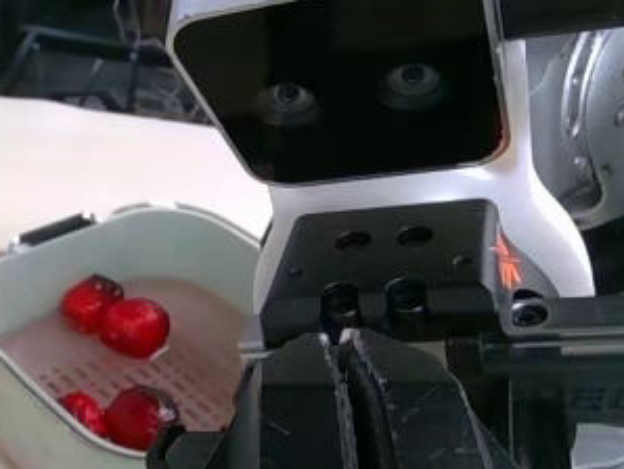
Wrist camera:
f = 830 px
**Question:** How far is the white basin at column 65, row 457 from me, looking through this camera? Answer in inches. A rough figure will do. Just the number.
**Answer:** 12

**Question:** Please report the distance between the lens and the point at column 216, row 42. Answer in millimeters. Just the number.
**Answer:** 106

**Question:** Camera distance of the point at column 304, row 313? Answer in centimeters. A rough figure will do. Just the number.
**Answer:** 13

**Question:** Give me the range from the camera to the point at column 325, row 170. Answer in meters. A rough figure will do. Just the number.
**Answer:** 0.13

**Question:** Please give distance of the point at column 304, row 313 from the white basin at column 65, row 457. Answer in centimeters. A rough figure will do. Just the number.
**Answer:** 21

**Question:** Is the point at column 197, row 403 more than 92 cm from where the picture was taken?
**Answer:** no

